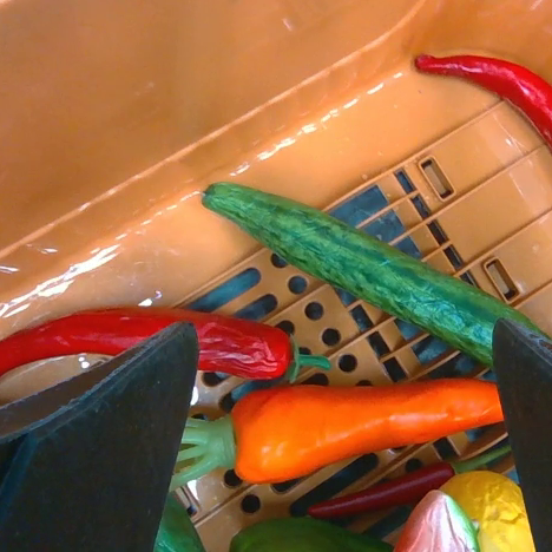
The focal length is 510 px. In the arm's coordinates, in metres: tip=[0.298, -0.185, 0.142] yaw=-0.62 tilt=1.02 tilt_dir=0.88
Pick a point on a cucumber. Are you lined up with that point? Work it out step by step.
Cucumber: pixel (329, 250)
Where the gripper would land if lowered vertically: (319, 335)
Offset right in the image ≈ 0.003 m
Offset up in the image ≈ 0.038 m
Image right, in the arm's axes = (cos(yaw), sin(yaw)) = (cos(-0.62), sin(-0.62)) = (0.814, -0.581)
Image up, in the arm's axes = (-sin(yaw), cos(yaw)) = (0.581, 0.814)
Move = offset right × image right + offset up × image up = 0.003 × (0.814, -0.581) + 0.038 × (0.581, 0.814) = (0.025, 0.029) m
Target = tip + move = (0.298, -0.185) + (0.025, 0.029) = (0.323, -0.156) m
Distance to move = √(0.025² + 0.029²) = 0.038 m
Lined up (within 0.02 m)? 0.038 ≥ 0.02, so no
